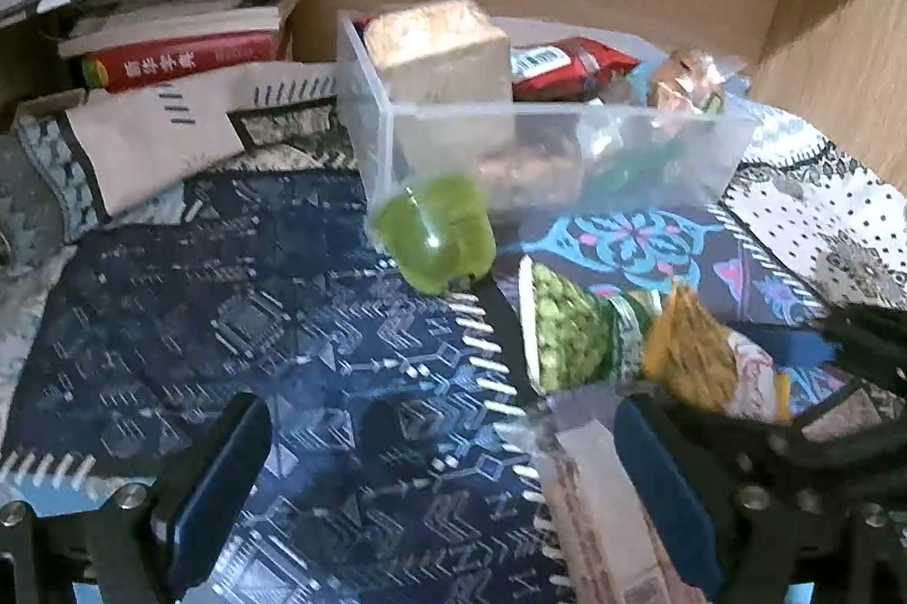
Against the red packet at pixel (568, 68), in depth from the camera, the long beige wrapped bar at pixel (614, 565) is closer.
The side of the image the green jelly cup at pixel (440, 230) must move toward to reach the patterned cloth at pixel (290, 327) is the left.
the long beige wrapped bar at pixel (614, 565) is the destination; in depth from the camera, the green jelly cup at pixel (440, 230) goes closer
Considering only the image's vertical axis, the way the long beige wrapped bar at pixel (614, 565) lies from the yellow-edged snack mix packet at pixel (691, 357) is down.
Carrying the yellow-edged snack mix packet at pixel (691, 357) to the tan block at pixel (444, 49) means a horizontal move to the left in the frame.
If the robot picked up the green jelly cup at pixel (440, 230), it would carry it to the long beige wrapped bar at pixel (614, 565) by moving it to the right in the frame.
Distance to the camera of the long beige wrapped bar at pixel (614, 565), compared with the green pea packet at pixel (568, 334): closer.
